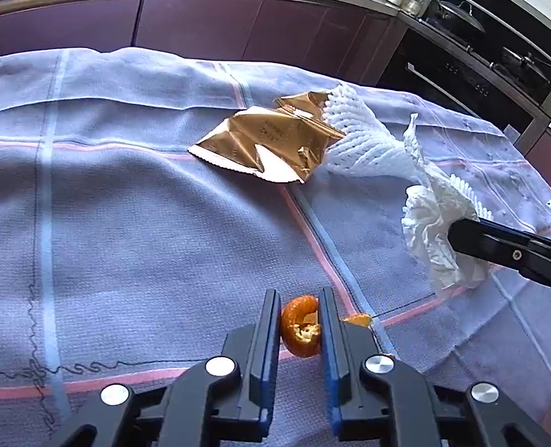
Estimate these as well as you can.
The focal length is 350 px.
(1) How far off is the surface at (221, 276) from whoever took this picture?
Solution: Approximately 0.173 m
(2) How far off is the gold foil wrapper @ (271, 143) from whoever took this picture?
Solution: Approximately 0.255 m
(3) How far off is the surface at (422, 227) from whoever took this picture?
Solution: Approximately 0.175 m
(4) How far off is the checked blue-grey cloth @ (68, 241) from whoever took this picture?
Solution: Approximately 0.148 m
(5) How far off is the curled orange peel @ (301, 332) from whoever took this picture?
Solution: Approximately 0.112 m
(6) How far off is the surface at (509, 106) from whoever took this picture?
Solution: Approximately 1.231 m
